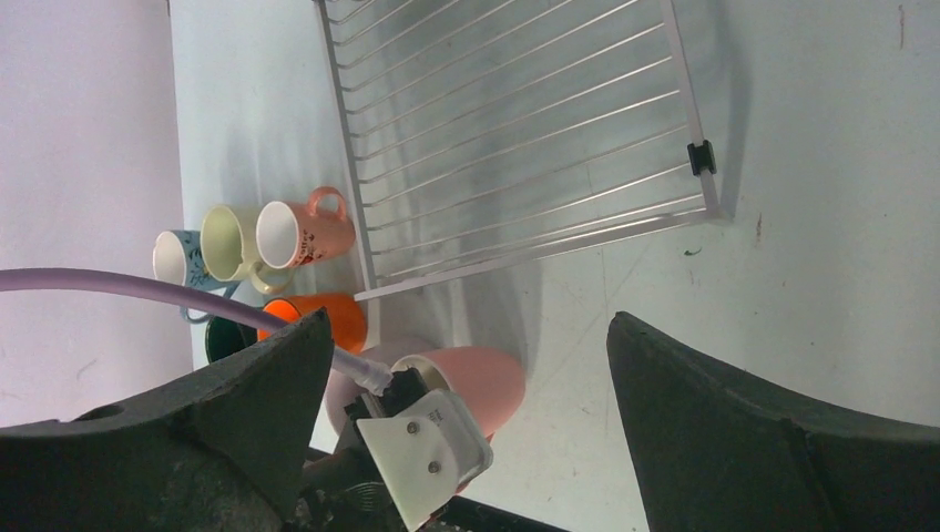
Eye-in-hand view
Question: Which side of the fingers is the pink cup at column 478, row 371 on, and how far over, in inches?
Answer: right: 0.2 in

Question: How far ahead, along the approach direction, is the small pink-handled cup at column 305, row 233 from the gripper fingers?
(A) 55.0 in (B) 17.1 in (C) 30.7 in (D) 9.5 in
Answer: D

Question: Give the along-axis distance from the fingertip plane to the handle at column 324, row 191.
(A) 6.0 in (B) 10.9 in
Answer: B

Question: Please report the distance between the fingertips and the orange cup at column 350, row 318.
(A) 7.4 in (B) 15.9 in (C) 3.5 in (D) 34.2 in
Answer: B

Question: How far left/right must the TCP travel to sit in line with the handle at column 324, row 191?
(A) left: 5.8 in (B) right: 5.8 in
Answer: A

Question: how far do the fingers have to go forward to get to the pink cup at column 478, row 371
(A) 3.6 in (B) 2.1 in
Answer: A

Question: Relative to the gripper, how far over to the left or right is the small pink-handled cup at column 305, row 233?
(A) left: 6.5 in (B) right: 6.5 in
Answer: A

